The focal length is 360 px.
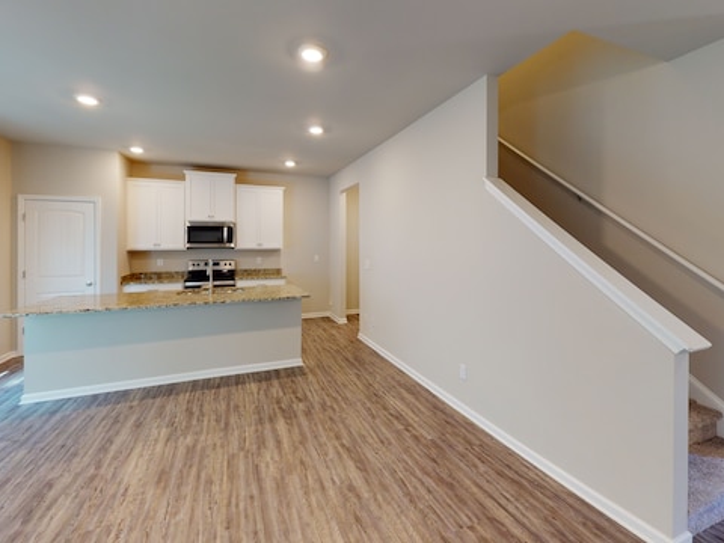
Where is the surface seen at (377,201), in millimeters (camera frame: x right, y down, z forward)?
(210, -896, 4605)

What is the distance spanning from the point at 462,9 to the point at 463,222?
1.47 meters

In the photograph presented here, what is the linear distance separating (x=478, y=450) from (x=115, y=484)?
228 cm

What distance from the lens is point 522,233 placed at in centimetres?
239

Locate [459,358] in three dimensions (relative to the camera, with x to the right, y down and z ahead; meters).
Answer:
(0.84, 0.74, 3.08)

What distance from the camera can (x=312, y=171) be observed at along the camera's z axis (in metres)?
6.21

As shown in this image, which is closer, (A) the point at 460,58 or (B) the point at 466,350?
(A) the point at 460,58

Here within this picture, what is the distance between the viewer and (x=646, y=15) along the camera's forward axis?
1.96 metres

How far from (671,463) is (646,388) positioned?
0.33 m

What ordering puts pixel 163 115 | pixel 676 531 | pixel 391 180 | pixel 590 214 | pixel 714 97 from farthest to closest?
pixel 391 180
pixel 163 115
pixel 590 214
pixel 714 97
pixel 676 531

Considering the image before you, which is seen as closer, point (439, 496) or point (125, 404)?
point (439, 496)

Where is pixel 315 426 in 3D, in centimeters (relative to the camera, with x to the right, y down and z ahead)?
(-36, 121, 285)

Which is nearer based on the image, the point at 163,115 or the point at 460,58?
the point at 460,58

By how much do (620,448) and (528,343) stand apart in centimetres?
74

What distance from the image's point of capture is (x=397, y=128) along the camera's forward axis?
3904 millimetres

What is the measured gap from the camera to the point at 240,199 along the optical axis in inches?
234

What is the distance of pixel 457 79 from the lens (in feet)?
9.02

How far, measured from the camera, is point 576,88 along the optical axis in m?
3.08

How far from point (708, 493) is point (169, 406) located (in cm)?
377

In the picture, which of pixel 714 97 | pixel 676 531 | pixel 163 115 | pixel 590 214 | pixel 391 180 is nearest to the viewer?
pixel 676 531

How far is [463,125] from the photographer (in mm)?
2939

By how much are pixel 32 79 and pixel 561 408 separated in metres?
4.42

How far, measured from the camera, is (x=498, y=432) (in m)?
2.62
